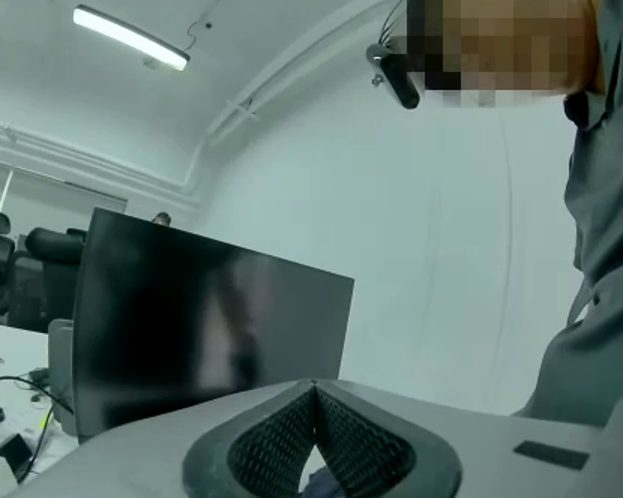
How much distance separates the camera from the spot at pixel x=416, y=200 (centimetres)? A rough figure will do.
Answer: 101 centimetres
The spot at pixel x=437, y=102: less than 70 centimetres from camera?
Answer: No
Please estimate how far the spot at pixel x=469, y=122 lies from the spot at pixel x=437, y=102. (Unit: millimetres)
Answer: 243 millimetres
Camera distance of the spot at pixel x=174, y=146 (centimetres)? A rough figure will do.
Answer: 259 centimetres
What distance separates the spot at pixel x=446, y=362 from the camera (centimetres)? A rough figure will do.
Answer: 72 centimetres
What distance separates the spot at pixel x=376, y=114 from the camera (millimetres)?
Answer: 1332 millimetres
